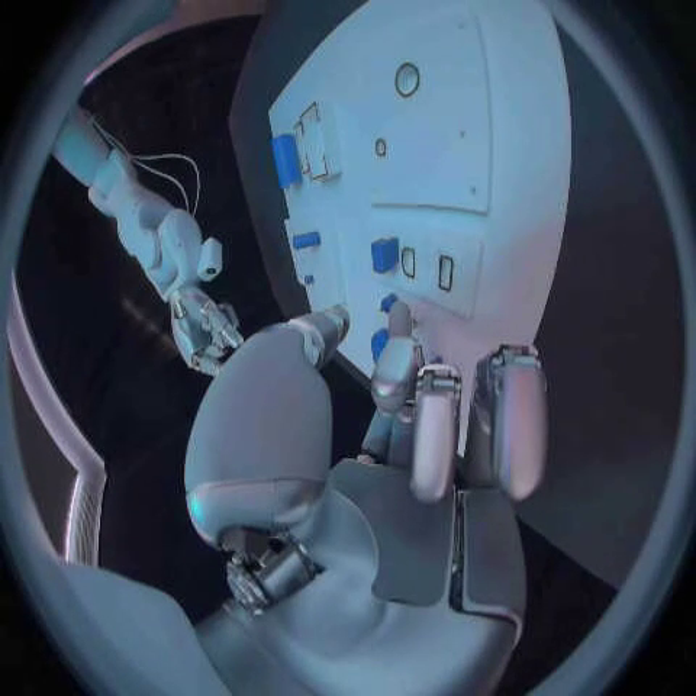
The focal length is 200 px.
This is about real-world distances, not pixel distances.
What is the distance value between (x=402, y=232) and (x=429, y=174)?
0.166 feet

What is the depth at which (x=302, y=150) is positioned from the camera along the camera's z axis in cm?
19.7

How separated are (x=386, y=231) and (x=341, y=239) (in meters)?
0.074

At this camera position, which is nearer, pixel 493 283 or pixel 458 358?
pixel 493 283

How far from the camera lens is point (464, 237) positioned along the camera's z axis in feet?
0.394

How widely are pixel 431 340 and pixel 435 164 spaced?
0.434 feet

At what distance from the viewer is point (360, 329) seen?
0.289 metres

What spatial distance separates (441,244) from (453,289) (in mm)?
31

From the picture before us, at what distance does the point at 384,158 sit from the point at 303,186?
0.157 metres

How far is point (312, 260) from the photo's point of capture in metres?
0.298

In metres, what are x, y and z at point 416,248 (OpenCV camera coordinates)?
(0.056, -0.069, 0.156)

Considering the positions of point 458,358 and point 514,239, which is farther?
point 458,358

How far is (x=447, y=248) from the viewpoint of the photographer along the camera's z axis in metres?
0.135

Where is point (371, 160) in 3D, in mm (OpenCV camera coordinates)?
(18, -134, 145)

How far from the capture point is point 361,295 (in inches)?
9.81

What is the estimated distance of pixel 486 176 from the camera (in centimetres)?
8.8

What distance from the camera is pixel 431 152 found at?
10.5cm

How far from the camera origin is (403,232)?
0.522ft

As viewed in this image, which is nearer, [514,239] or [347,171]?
[514,239]

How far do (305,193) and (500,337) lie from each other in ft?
0.914

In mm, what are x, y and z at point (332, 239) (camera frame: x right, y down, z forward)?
(-24, -112, 241)
